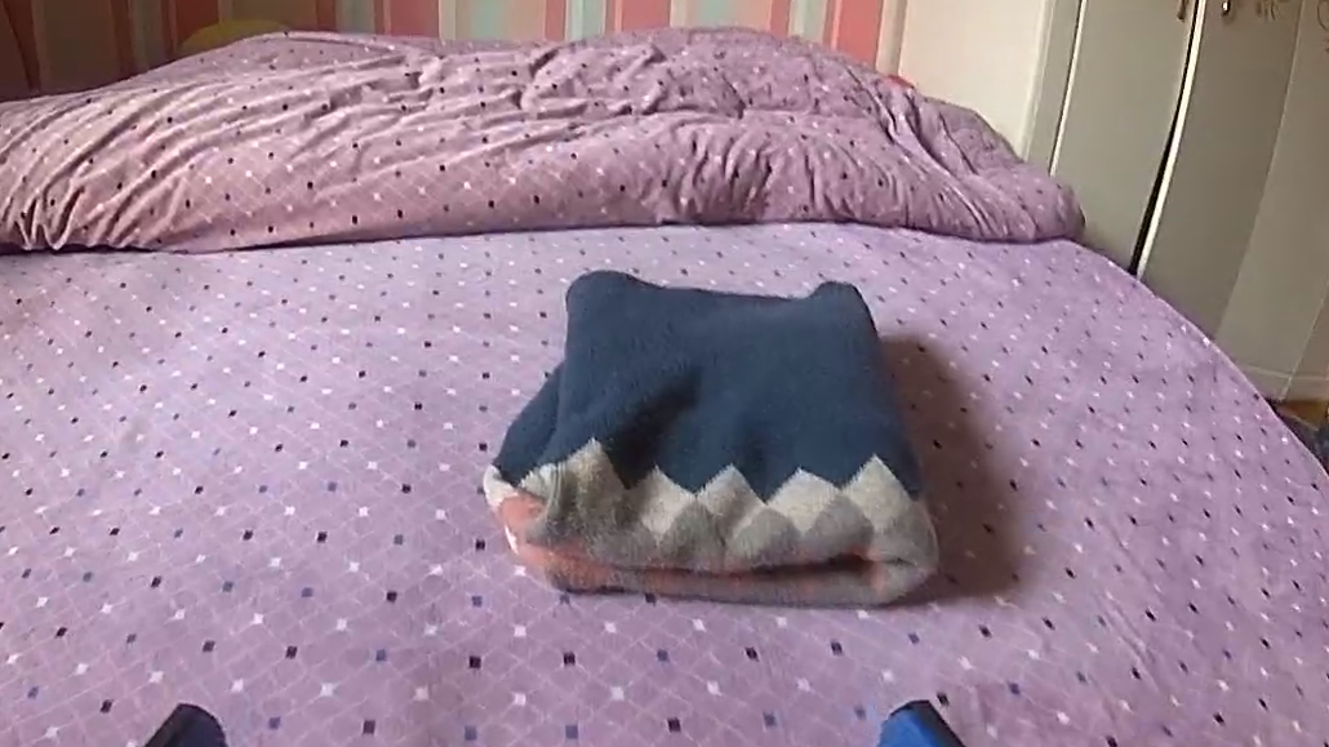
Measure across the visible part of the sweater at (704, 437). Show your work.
Actual size: about 26.3 cm
Edge pixels: (507, 428), (912, 448)
Size in the image = sqrt((912 - 507)^2 + (448 - 428)^2) = 405 px
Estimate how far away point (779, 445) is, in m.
0.473
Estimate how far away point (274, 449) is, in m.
0.580
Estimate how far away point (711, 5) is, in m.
1.571
